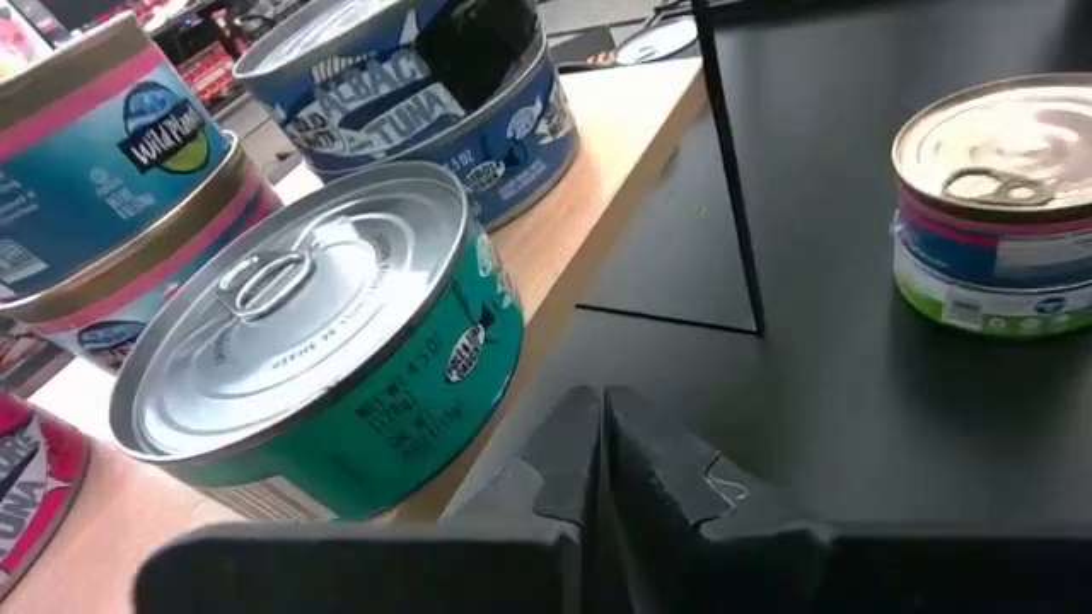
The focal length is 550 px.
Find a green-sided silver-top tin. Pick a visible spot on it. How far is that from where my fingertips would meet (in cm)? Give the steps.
Where the fingertips would meet: at (602, 408), depth ≈ 11.0 cm
Green-sided silver-top tin: at (325, 357), depth ≈ 9.9 cm
Ahead = object depth − fingertip depth = 9.9 − 11.0 = -1.1 cm
Right of the fingertips ≈ -5.0 cm
Down from the fingertips ≈ -1.1 cm
Distance = √(ahead² + right² + down²) = √((-1.1)² + (-5.0)² + (-1.1)²) = 5.2 cm
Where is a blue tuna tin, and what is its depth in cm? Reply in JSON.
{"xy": [427, 103], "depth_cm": 13.8}
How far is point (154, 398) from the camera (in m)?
0.111
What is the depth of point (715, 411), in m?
0.264
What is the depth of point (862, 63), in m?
0.416
